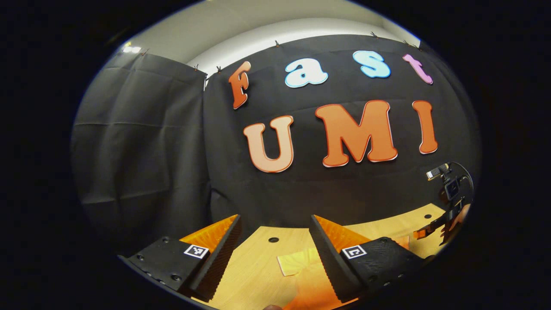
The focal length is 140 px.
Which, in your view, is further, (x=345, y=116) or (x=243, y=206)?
(x=243, y=206)

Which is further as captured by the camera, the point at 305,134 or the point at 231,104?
the point at 231,104

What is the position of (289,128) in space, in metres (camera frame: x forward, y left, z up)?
(0.643, -0.066, 0.165)

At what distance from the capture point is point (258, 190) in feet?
2.476

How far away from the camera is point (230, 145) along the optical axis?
0.788 m

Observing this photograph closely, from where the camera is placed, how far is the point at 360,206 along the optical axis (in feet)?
1.818

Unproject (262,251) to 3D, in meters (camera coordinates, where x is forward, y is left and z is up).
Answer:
(0.455, 0.055, -0.448)

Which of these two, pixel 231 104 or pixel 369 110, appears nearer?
pixel 369 110

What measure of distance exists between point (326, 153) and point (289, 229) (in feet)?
1.615

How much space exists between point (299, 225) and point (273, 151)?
19.02 inches

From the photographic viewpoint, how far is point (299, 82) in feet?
1.946

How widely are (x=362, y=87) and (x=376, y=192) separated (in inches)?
22.56

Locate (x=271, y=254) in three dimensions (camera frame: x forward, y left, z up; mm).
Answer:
(430, 16, -444)

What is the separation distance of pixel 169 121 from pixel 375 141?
103.4 cm

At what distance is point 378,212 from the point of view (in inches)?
19.95

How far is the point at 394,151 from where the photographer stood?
450 millimetres

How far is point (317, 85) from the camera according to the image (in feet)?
1.836

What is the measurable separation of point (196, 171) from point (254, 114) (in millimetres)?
503

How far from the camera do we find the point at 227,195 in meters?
0.759

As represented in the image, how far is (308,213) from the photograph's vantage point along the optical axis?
0.649 metres

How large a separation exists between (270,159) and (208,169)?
41.5cm
